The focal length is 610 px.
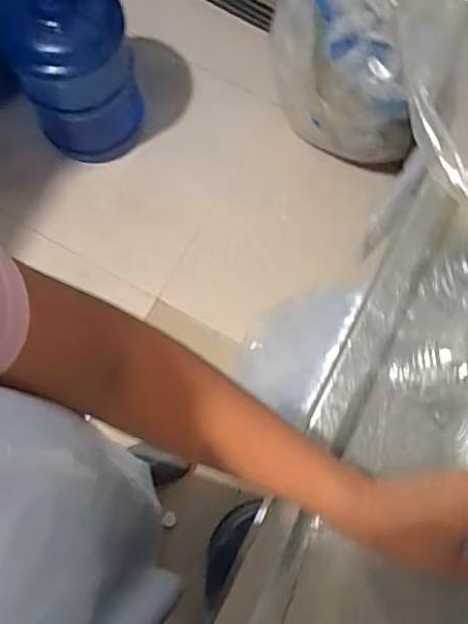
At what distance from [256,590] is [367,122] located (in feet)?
3.292

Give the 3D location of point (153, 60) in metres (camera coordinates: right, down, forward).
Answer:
(-0.208, -0.644, 1.574)

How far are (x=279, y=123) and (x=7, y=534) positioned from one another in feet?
5.306

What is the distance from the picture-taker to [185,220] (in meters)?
1.870

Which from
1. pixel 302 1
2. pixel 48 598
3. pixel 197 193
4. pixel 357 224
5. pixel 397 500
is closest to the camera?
pixel 48 598

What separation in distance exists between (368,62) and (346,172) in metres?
0.478

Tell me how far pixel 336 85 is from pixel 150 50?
1.906 feet

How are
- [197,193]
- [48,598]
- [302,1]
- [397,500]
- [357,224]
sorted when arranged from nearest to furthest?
1. [48,598]
2. [397,500]
3. [302,1]
4. [357,224]
5. [197,193]

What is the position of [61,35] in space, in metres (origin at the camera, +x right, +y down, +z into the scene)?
(-0.336, -0.537, 1.188)

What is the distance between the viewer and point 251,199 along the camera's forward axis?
181.7 centimetres

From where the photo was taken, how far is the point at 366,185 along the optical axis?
1589 millimetres

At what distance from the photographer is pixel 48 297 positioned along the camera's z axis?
1.263ft

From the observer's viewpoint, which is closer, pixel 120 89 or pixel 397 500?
pixel 397 500

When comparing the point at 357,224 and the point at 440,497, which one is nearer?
the point at 440,497

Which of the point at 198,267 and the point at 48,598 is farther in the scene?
the point at 198,267

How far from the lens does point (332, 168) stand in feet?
5.404

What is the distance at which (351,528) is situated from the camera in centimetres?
43.6

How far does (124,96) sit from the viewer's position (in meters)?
1.285

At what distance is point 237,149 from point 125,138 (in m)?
0.470

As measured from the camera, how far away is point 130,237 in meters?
1.887

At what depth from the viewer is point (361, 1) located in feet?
3.661

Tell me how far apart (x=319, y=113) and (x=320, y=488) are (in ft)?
3.452

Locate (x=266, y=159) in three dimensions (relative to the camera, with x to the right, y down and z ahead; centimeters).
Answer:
(9.2, -44.1, 178.1)
